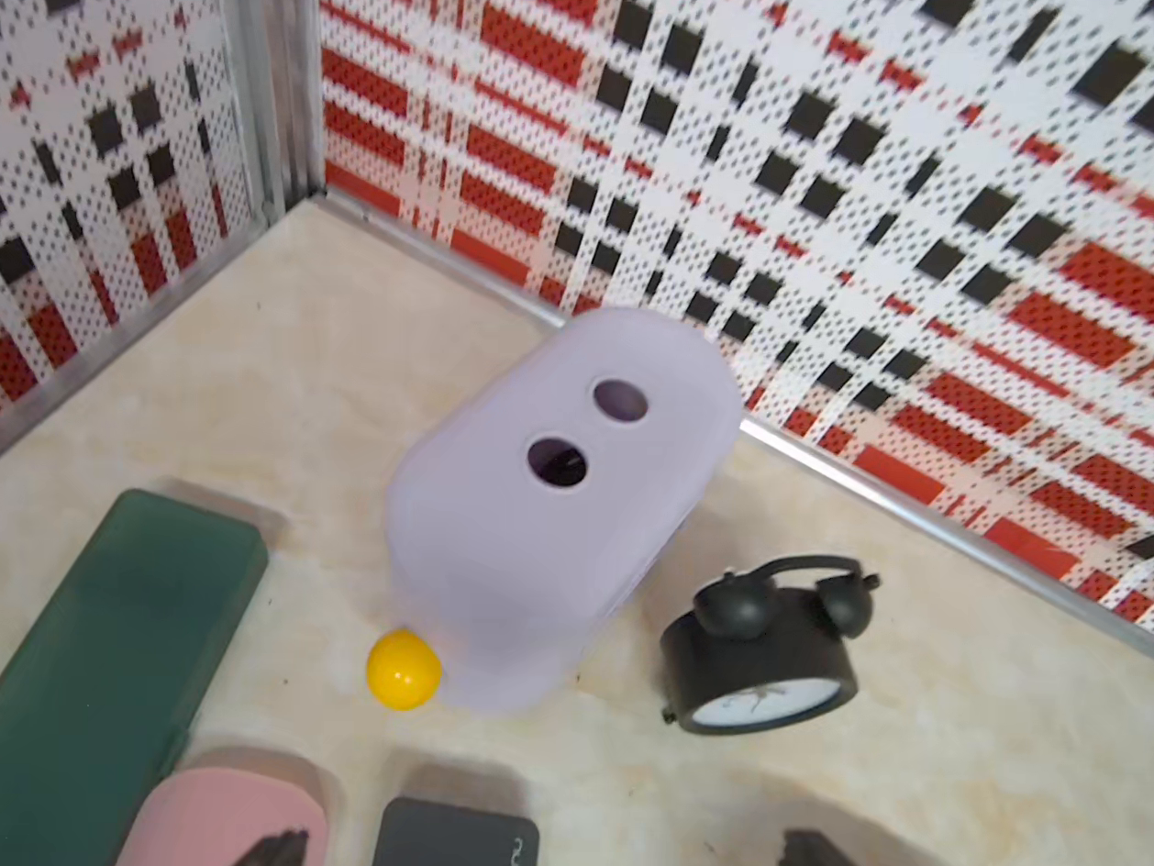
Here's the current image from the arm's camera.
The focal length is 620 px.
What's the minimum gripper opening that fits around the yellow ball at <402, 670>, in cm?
3.0 cm wide.
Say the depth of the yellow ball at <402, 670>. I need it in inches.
It's 9.7 in away.
